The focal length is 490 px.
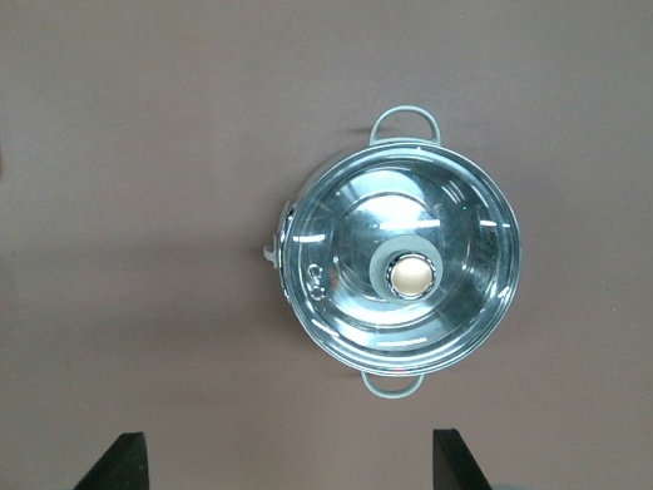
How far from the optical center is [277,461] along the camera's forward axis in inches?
26.20

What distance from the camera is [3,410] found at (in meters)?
0.648

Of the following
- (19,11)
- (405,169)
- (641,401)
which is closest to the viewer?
(405,169)

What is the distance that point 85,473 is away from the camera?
0.665 metres

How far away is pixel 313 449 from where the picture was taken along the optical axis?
2.175 ft

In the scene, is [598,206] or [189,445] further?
[189,445]

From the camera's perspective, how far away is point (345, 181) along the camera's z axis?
0.487 m

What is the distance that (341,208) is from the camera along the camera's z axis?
49.6 cm

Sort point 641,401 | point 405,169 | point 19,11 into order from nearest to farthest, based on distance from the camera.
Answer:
1. point 405,169
2. point 19,11
3. point 641,401

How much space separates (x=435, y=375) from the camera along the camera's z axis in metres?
0.647

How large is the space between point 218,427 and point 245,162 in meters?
0.361

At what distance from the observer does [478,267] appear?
1.626ft

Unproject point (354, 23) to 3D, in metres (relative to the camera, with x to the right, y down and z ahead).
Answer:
(0.032, -0.260, 0.576)

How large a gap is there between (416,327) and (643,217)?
34.5 centimetres

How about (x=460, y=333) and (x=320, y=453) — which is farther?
(x=320, y=453)

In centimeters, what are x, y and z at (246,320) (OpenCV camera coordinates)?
(-10.5, 9.9, 63.2)

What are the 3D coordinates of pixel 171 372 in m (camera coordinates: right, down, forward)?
(-0.209, 0.172, 0.642)

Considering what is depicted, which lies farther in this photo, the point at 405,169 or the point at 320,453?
the point at 320,453

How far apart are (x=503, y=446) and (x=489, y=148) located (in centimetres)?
40.8

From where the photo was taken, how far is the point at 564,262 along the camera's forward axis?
624 mm

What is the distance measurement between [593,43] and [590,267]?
274mm

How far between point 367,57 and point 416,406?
0.456m

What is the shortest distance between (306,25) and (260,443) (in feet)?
1.781
